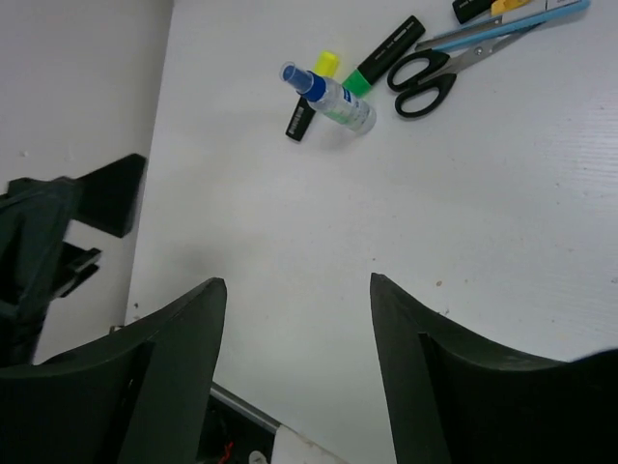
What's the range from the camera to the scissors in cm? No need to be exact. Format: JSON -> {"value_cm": 36}
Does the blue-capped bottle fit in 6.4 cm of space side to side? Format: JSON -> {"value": true}
